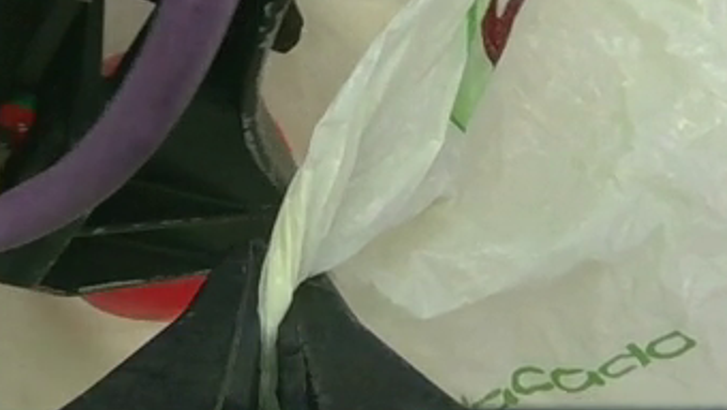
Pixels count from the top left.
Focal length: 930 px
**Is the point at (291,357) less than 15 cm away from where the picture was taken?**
yep

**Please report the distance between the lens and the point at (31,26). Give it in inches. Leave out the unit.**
6.8

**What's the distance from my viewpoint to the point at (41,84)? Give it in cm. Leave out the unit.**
18.2

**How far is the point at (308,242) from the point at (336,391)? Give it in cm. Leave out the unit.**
4.2

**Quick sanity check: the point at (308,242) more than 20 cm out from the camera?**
nope

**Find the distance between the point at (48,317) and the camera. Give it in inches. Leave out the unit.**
11.9

